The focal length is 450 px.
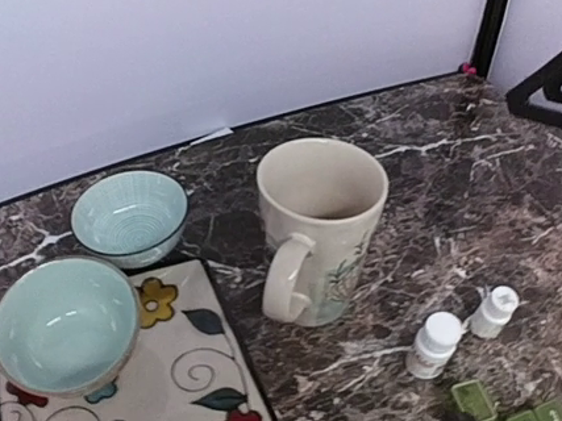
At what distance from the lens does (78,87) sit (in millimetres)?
475

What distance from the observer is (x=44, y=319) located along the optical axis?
319mm

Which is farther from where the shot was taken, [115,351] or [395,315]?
[395,315]

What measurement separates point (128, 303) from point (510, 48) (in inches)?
31.87

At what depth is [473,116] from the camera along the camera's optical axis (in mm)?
654

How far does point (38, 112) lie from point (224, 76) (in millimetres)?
241

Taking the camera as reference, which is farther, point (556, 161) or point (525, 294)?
point (556, 161)

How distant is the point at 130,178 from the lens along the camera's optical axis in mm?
432

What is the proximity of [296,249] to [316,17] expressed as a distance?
42.0 centimetres

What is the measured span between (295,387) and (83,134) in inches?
15.21

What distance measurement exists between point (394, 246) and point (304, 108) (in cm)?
30.2

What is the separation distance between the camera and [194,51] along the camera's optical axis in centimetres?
52.7

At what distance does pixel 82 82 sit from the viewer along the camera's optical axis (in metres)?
0.474

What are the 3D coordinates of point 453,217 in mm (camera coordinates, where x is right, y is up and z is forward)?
(195, -8, 486)

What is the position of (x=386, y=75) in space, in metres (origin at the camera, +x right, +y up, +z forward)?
(0.176, 0.225, 0.720)

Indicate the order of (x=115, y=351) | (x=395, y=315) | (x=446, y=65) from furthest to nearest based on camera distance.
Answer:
1. (x=446, y=65)
2. (x=395, y=315)
3. (x=115, y=351)

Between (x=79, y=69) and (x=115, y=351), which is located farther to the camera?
(x=79, y=69)

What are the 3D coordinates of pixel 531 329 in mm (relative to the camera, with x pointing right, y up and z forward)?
(239, -115, 378)

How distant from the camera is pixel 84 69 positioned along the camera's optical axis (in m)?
0.466

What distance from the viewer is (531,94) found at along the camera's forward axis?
24.2cm

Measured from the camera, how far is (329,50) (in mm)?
631

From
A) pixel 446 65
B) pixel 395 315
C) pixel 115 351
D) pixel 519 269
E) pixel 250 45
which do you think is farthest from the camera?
pixel 446 65

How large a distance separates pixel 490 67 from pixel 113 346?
2.773 feet
